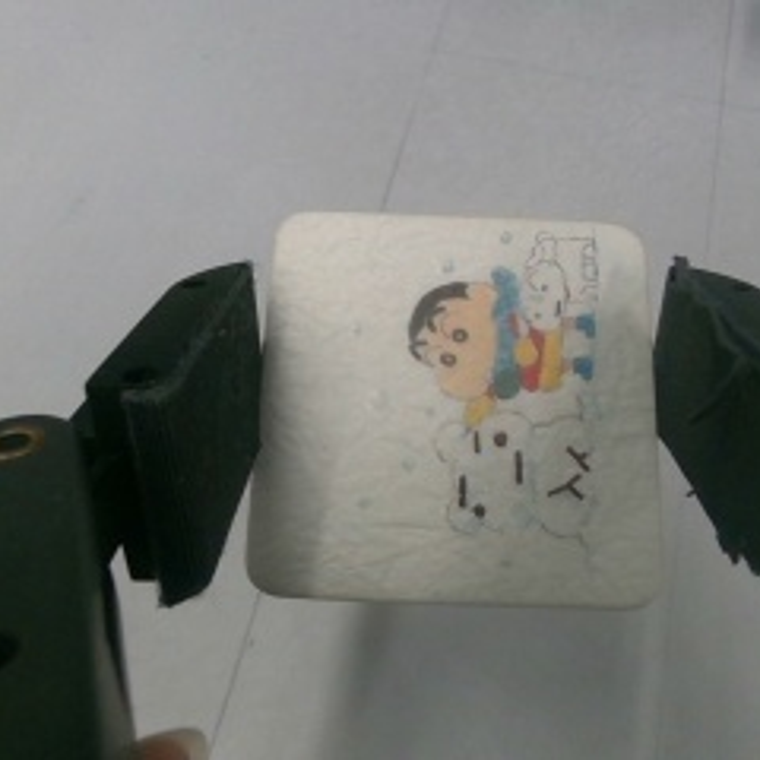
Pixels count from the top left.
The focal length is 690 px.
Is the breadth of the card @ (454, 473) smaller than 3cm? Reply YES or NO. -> NO.
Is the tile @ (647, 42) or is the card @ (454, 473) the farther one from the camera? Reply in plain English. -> The tile is the more distant one.
